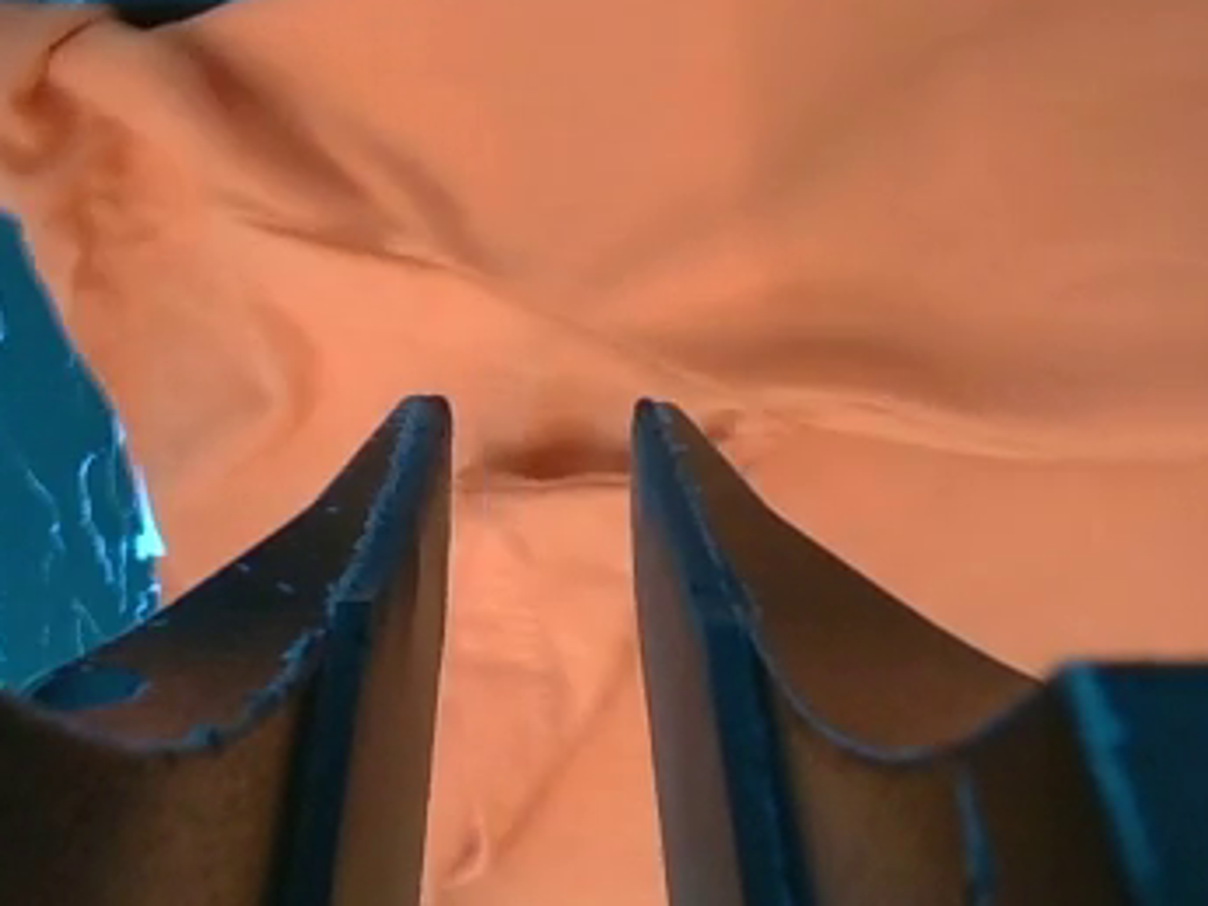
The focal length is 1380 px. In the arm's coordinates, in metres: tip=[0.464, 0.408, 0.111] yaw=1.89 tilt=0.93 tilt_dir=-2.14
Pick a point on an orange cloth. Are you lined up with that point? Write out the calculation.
Orange cloth: pixel (1087, 103)
Where the gripper would land if lowered straight down: (913, 286)
Gap right in the picture ≈ 0.026 m
Gap up in the picture ≈ 0.030 m
Picture right, in the arm's axes = (cos(yaw), sin(yaw)) = (cos(1.89), sin(1.89)) = (-0.314, 0.949)
Picture up, in the arm's axes = (-sin(yaw), cos(yaw)) = (-0.949, -0.314)
Move = gap right * picture right + gap up * picture up = 0.026 * (-0.314, 0.949) + 0.030 * (-0.949, -0.314) = (-0.037, 0.015) m
Goal = tip + move = (0.464, 0.408) + (-0.037, 0.015) = (0.427, 0.423) m
Distance to move = sqrt((-0.037)^2 + 0.015^2) = 0.040 m
Lined up (within 0.02 m)? 0.040 >= 0.02, so no
